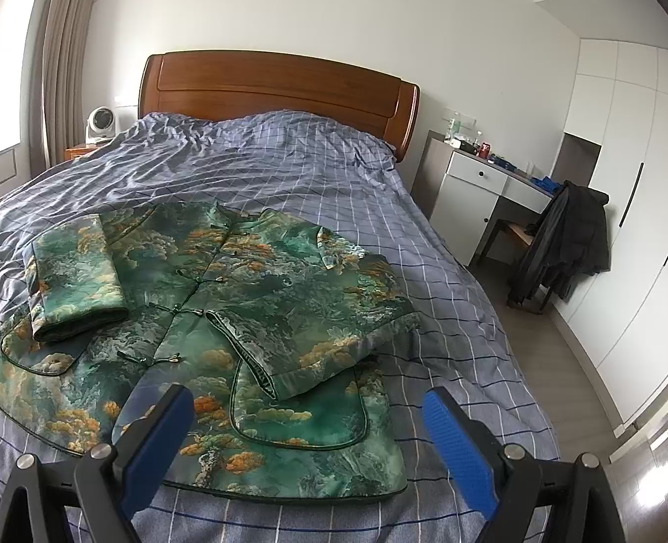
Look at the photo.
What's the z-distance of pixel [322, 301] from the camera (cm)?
~42 cm
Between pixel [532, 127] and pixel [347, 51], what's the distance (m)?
~1.51 m
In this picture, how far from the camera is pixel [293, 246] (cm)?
~58 cm
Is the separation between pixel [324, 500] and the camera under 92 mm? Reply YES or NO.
NO
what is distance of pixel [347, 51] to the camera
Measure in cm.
~159 cm
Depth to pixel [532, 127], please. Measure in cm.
~184 cm
